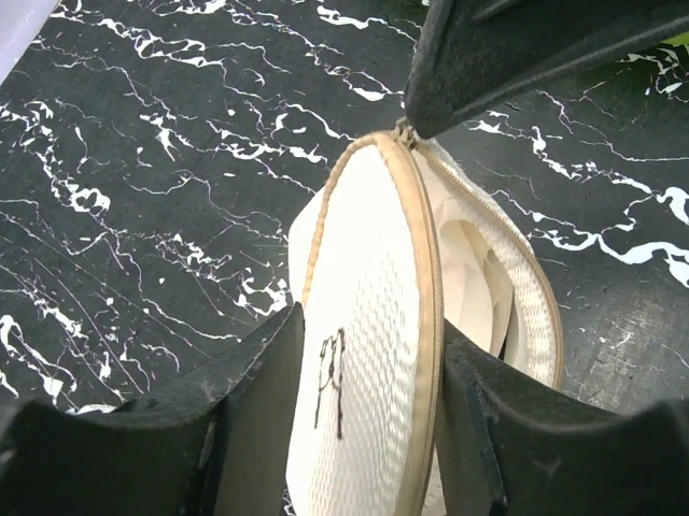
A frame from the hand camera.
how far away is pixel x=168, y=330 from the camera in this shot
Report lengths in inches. It's about 14.5 inches away.
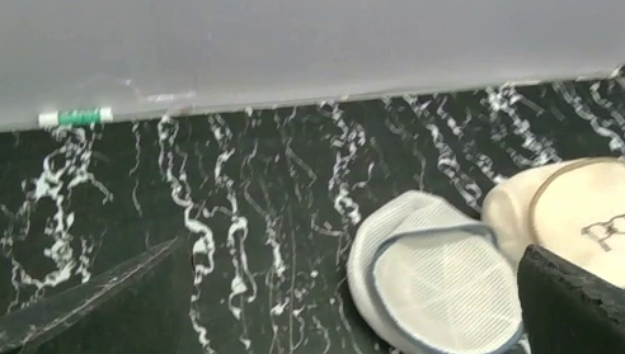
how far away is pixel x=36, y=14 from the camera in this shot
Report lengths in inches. It's about 23.6 inches away.
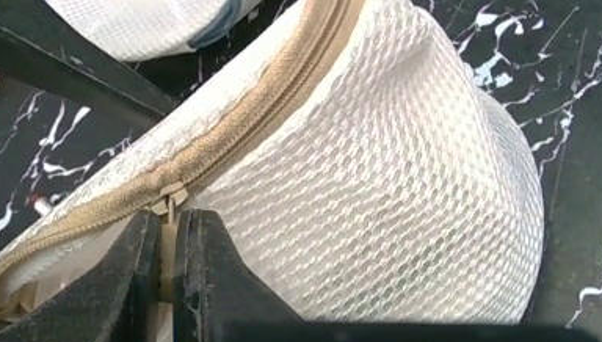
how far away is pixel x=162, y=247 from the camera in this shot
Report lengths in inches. It's about 5.4 inches away.
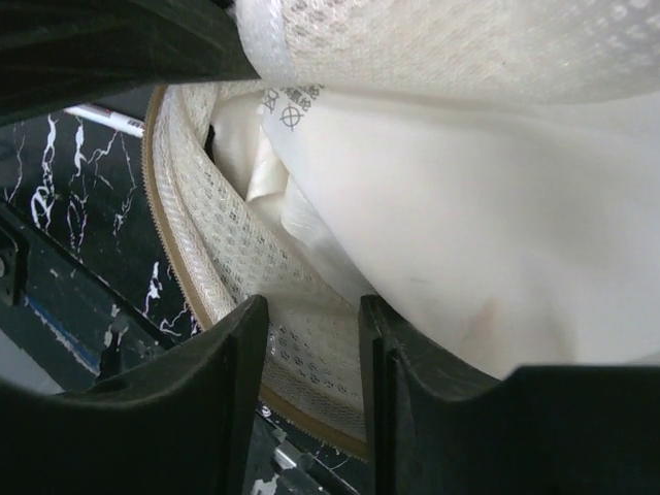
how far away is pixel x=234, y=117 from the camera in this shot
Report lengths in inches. It's about 5.0 inches away.
